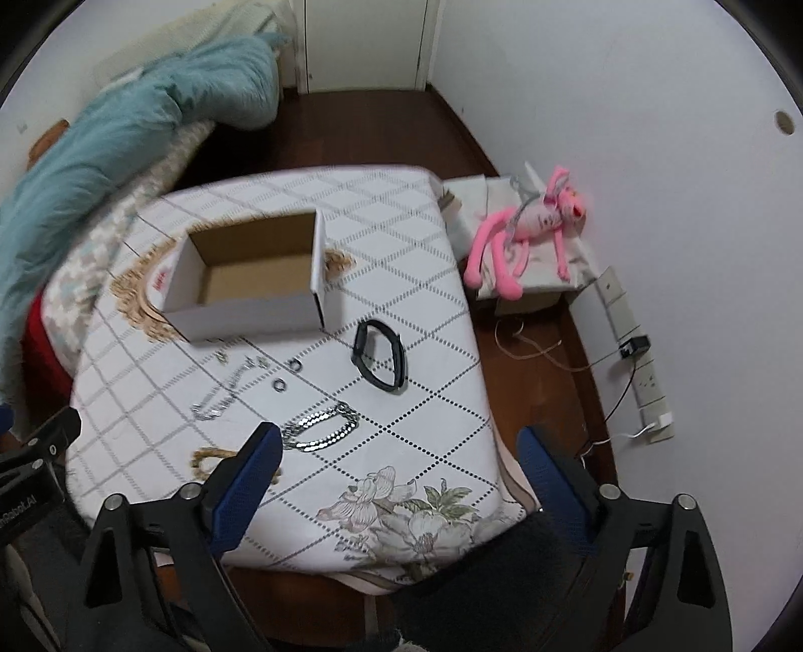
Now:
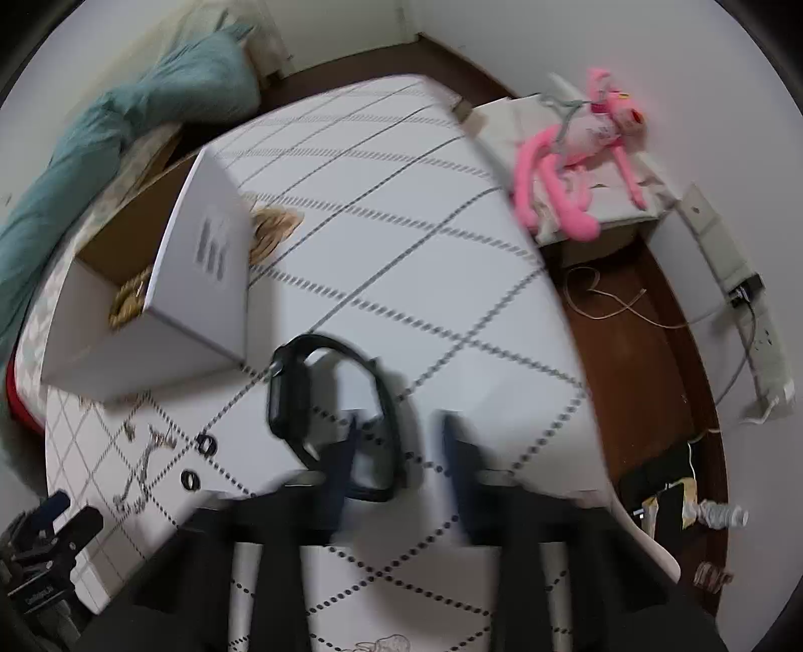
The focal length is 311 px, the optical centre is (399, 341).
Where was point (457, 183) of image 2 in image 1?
[437, 263]
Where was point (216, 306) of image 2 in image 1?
[321, 298]
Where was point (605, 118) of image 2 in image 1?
[553, 208]
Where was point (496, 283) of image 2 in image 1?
[445, 314]
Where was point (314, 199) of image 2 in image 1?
[361, 252]
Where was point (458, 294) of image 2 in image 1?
[428, 315]
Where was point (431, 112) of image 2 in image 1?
[430, 210]
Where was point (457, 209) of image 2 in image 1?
[435, 276]
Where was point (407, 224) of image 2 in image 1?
[410, 280]
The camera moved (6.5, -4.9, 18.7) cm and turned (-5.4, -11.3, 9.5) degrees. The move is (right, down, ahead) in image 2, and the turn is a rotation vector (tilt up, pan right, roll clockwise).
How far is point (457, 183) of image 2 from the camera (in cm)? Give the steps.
In image 1: (437, 263)
Lens distortion: too large to triangulate
Depth ~ 17.5 cm
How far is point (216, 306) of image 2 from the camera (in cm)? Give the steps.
In image 1: (321, 298)
Lens distortion: too large to triangulate
Depth ~ 13.6 cm
